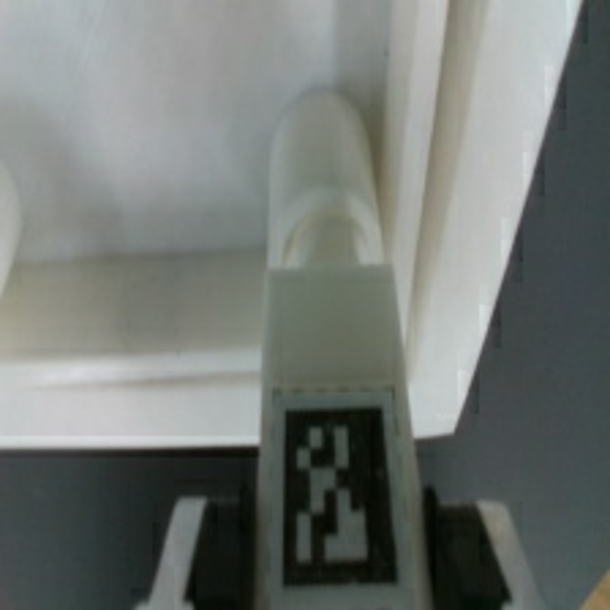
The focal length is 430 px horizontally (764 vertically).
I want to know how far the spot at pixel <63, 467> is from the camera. ~21.0cm
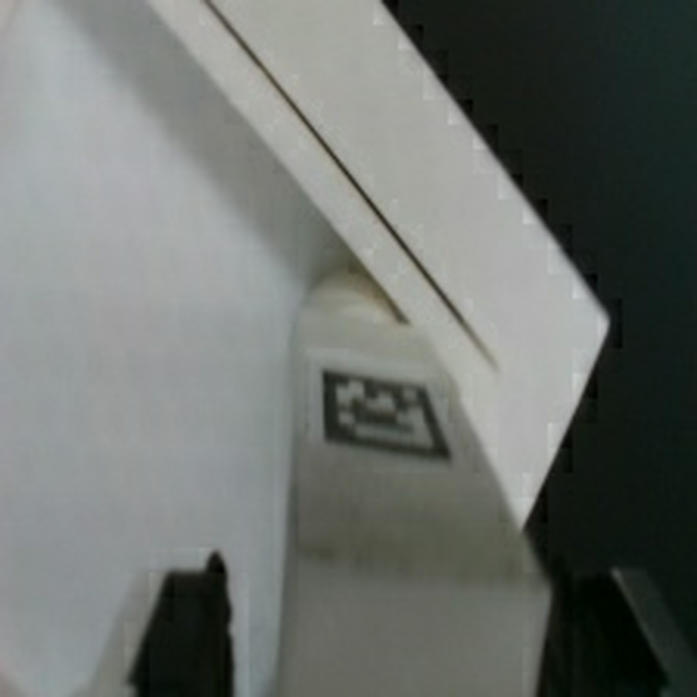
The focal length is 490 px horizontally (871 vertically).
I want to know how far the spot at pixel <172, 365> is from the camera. ~14.1cm
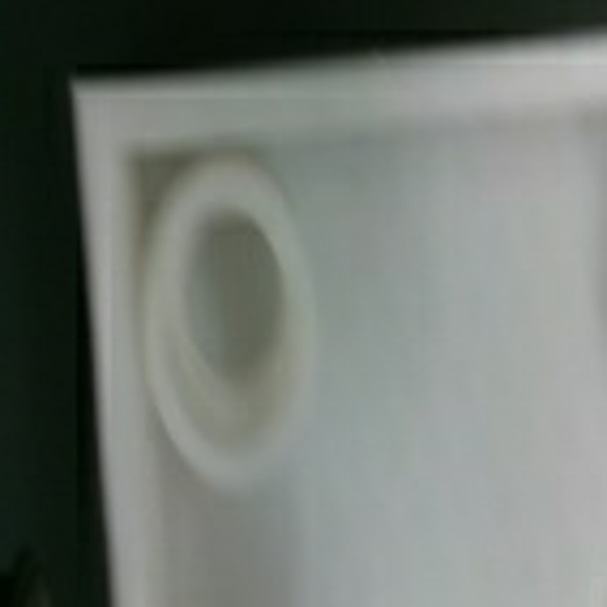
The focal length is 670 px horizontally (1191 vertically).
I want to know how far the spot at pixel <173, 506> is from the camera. ~15.9cm
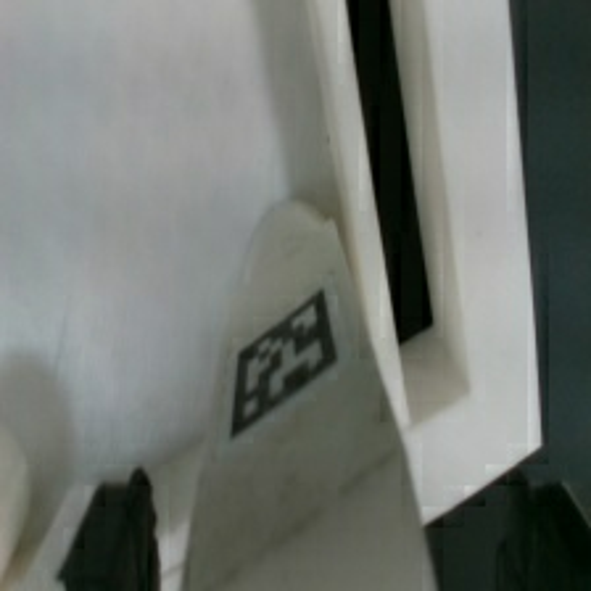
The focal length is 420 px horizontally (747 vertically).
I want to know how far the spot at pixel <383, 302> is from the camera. ~11.7cm
